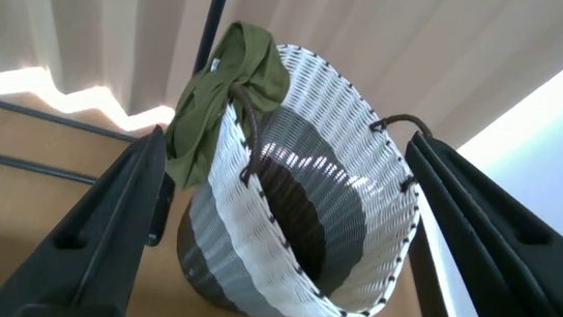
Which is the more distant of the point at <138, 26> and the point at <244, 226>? The point at <138, 26> sits farther back.
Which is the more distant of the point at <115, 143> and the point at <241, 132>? The point at <115, 143> sits farther back.
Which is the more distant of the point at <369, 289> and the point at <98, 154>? The point at <98, 154> sits farther back.
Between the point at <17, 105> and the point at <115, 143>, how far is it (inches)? About 10.0 inches.
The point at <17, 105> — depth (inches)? 31.3 inches from the camera.
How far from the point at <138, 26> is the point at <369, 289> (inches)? About 30.1 inches, straight-line.
